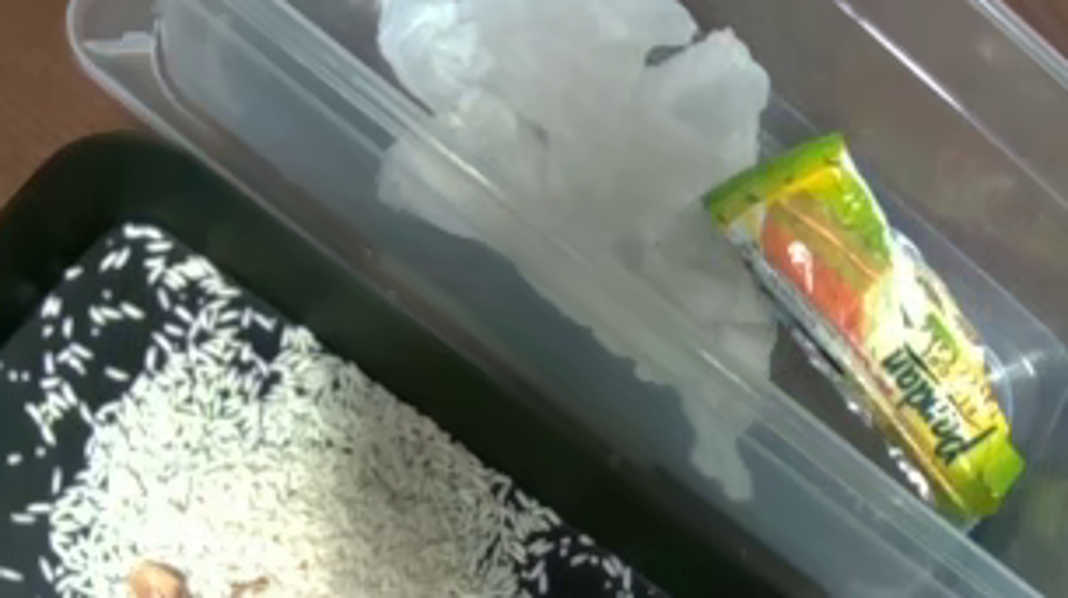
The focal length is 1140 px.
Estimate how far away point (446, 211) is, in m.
0.28
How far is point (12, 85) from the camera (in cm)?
32.0
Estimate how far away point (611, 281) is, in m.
0.26
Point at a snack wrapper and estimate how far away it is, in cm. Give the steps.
Position in the image: (859, 295)
Opposite edges: (768, 166), (1000, 502)
Size in pixels = √((1000 − 768)² + (502 − 166)²) = 408 px
Actual size ≈ 13.4 cm
Depth = focal length × actual size / size in pixels = 1140 × 13.4 / 408 = 37.4 cm
